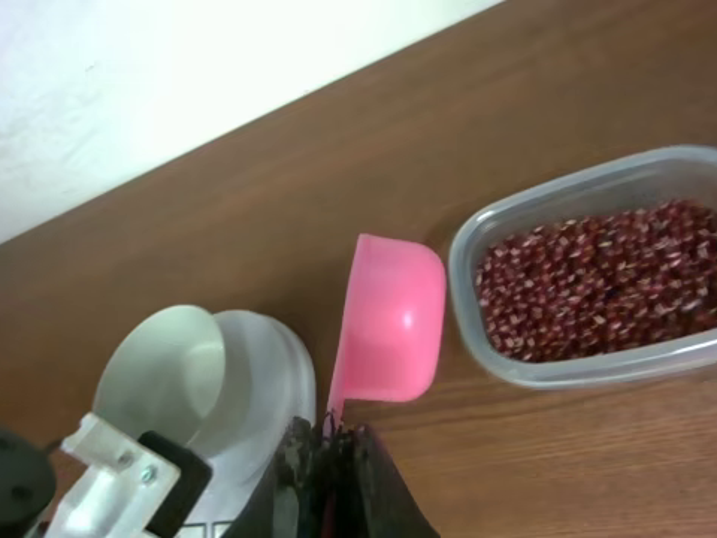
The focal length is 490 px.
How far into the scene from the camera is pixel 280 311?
43.1 cm

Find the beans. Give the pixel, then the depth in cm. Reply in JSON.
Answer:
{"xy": [614, 277], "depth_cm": 27.4}

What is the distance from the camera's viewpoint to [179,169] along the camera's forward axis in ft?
2.05

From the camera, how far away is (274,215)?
500mm

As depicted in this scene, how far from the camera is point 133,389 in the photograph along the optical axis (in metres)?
0.37

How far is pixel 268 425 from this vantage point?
33.4 cm

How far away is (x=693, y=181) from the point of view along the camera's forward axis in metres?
0.27

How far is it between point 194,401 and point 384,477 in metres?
0.33

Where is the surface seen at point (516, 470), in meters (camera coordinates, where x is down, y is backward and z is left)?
(0.120, -0.291, -0.094)

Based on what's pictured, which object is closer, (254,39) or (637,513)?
(637,513)

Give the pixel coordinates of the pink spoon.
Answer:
[393,317]

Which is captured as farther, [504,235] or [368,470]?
[504,235]

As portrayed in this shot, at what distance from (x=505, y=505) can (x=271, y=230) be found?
32.3cm

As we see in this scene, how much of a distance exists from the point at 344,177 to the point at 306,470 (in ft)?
1.41

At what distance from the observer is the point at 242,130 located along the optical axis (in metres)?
0.61

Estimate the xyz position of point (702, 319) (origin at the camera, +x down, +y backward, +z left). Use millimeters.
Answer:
(25, -250, -174)

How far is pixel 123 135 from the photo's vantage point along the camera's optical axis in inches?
24.05

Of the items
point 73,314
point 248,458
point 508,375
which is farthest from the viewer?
point 73,314

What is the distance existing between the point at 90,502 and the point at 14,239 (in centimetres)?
67.5
